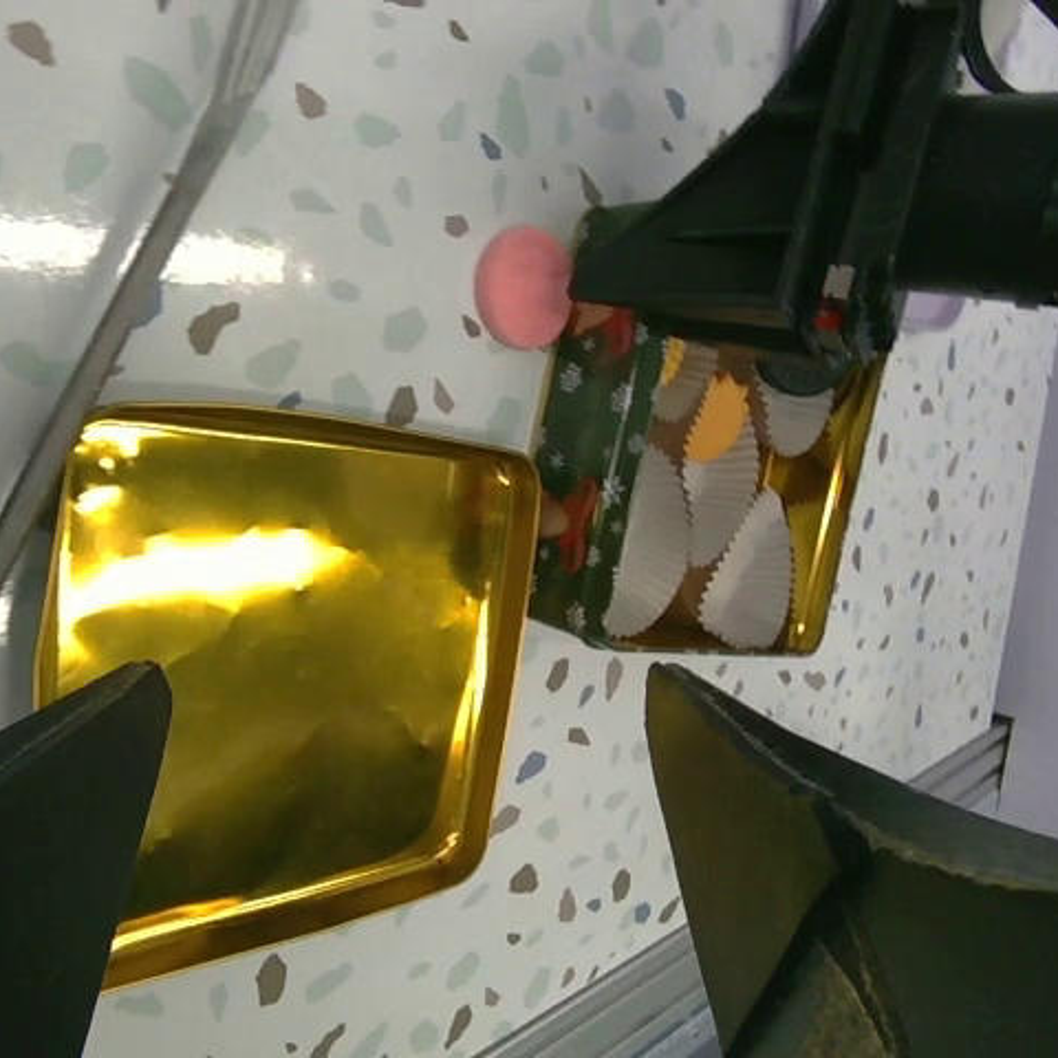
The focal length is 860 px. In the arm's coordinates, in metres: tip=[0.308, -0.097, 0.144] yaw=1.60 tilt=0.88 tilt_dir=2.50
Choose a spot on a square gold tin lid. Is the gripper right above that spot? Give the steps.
Square gold tin lid: at (320, 574)
Spot straight below the gripper: (142, 548)
Gap right in the image ≈ 0.060 m
Gap up in the image ≈ -0.017 m
Image right, in the arm's axes = (cos(yaw), sin(yaw)) = (cos(1.60), sin(1.60)) = (-0.029, 1.000)
Image up, in the arm's axes = (-sin(yaw), cos(yaw)) = (-1.000, -0.029)
Move = gap right × image right + gap up × image up = 0.060 × (-0.029, 1.000) + (-0.017) × (-1.000, -0.029) = (0.015, 0.060) m
New position = tip + move = (0.308, -0.097) + (0.015, 0.060) = (0.323, -0.037) m
Length of the move = √(0.015² + 0.060²) = 0.062 m
Lined up (within 0.02 m)? 0.062 ≥ 0.02, so no
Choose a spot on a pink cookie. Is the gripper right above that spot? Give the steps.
Pink cookie: at (527, 265)
Spot straight below the gripper: (142, 548)
Gap right in the image ≈ 0.147 m
Gap up in the image ≈ 0.090 m
Image right, in the arm's axes = (cos(yaw), sin(yaw)) = (cos(1.60), sin(1.60)) = (-0.029, 1.000)
Image up, in the arm's axes = (-sin(yaw), cos(yaw)) = (-1.000, -0.029)
Move = gap right × image right + gap up × image up = 0.147 × (-0.029, 1.000) + 0.090 × (-1.000, -0.029) = (-0.094, 0.144) m
New position = tip + move = (0.308, -0.097) + (-0.094, 0.144) = (0.214, 0.047) m
Length of the move = √((-0.094)² + 0.144²) = 0.172 m
Lined up (within 0.02 m)? 0.172 ≥ 0.02, so no
